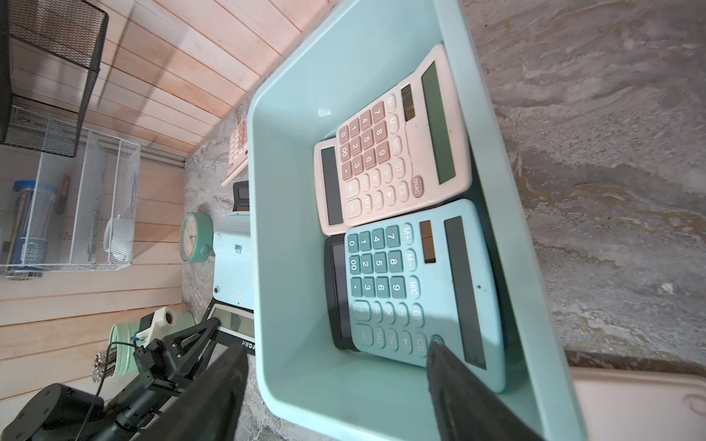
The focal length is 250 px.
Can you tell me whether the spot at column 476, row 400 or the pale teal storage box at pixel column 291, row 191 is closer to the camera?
the spot at column 476, row 400

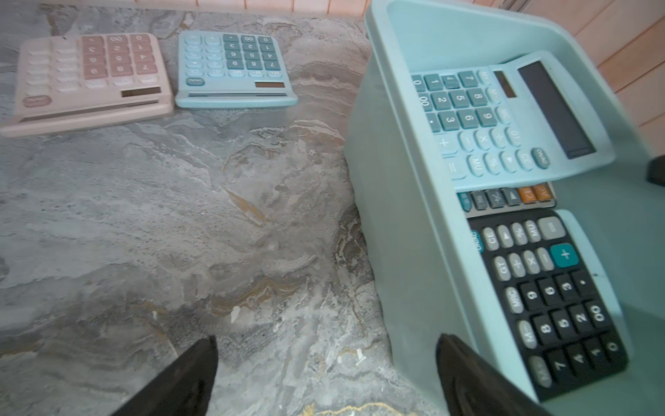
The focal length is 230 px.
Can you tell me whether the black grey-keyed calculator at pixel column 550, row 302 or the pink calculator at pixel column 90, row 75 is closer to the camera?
the black grey-keyed calculator

